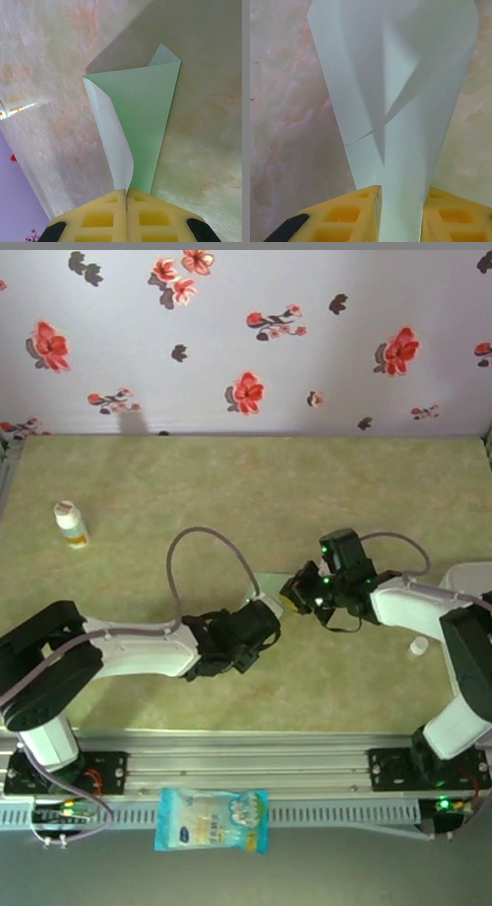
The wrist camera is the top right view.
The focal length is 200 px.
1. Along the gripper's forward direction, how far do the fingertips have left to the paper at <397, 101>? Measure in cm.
3.9 cm forward.
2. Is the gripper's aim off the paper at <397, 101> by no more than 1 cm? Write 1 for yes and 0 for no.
0
